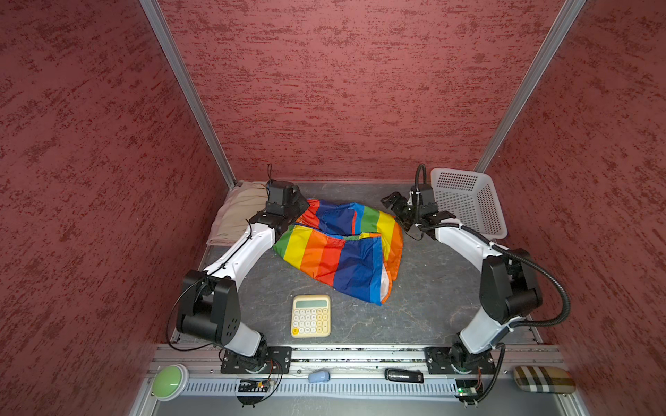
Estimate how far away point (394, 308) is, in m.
0.86
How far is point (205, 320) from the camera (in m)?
0.45
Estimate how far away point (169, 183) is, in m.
0.82
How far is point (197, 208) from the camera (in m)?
1.00
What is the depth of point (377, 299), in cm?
83.8
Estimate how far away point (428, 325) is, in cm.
82.8
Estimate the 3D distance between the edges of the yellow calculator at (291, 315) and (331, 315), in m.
0.13
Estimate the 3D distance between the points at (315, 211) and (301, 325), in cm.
38.0
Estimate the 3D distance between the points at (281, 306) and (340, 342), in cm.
22.9
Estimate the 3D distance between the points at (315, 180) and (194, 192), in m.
0.55
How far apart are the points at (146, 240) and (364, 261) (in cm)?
69.8
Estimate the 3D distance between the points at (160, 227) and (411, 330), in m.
0.86
